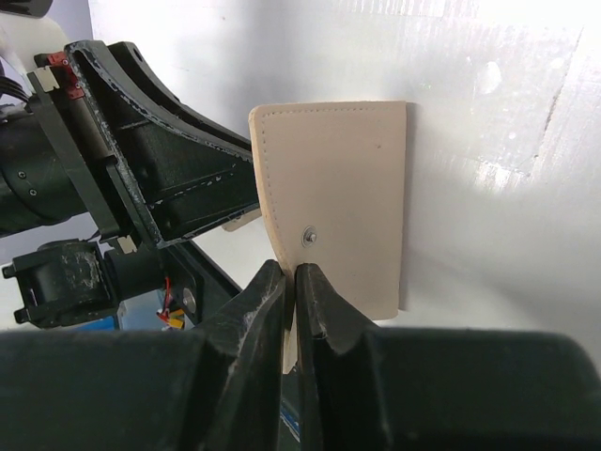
Does pixel (304, 72) or pixel (95, 183) sit farther from the camera?

pixel (304, 72)

Could you estimate how far pixel (587, 315) is from the camera?

around 12.7 centimetres

Distance of pixel (111, 181) from camera < 11 centimetres? Reply YES or NO.

NO

Find the depth of pixel (210, 255).

around 35.5 centimetres

Determine the distance from pixel (93, 135) to pixel (304, 72).

around 11.1 centimetres

